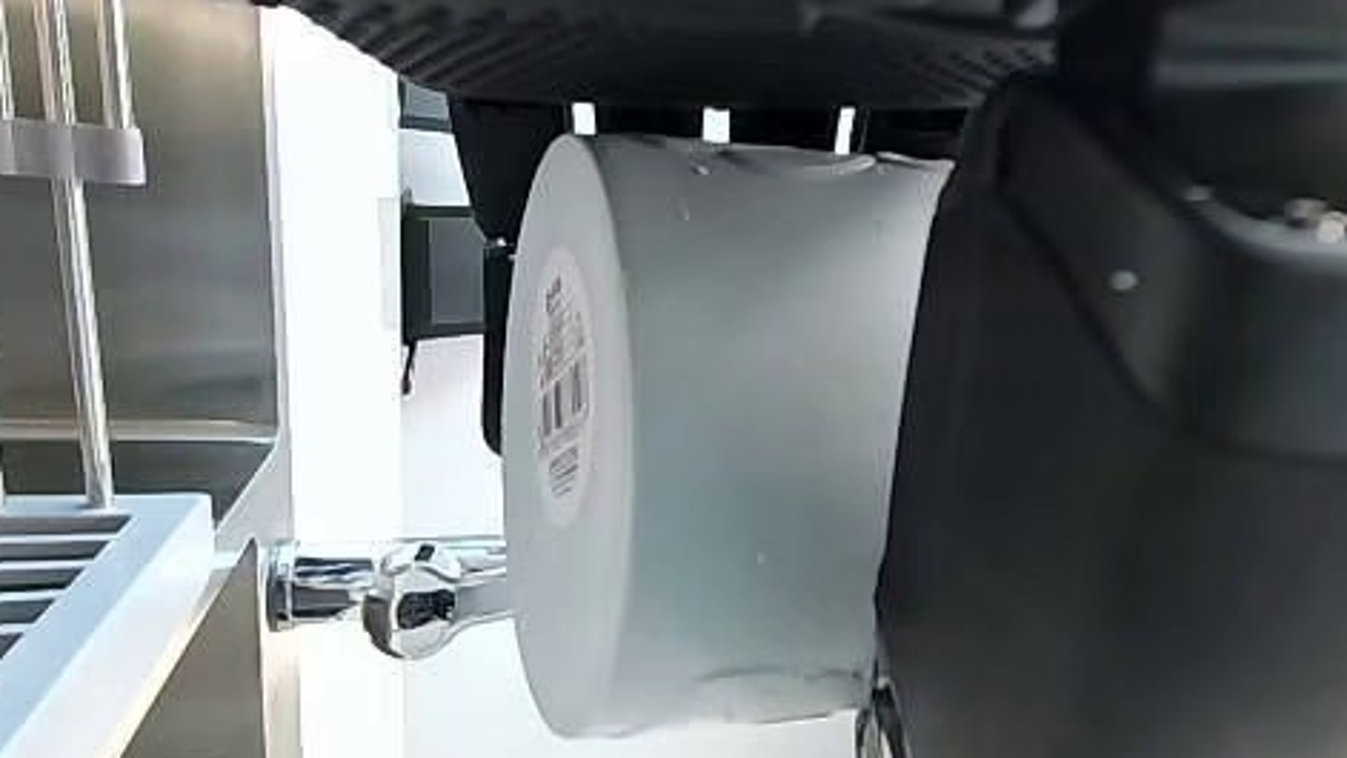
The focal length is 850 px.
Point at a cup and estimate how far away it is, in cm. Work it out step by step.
Position in the image: (690, 456)
Edge pixels: (680, 724), (735, 146)
Apparent span = √((735 − 680)² + (724 − 146)²) = 581 px
Actual span ≈ 5.4 cm
Depth = focal length × actual span / apparent span = 850 × 5.4 / 581 = 7.9 cm
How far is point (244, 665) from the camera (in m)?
0.395
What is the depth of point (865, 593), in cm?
7.5
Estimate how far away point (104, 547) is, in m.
0.255
